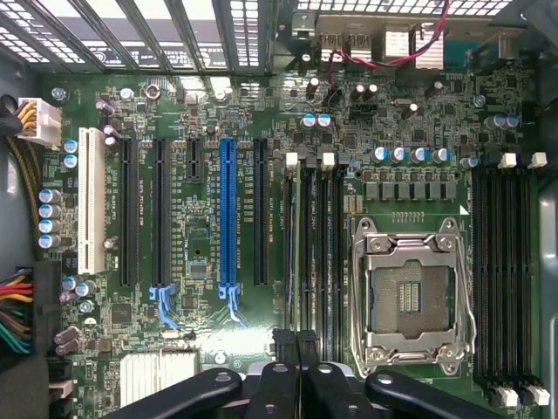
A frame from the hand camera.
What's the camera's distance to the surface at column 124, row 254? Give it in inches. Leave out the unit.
8.2
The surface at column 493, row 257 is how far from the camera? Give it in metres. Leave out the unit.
0.222
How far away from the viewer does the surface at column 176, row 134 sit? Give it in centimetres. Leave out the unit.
21.7
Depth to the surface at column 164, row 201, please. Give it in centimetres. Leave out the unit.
21.4
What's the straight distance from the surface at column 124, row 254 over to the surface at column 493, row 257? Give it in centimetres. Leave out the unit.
23.5
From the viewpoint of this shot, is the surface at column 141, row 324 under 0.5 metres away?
Yes
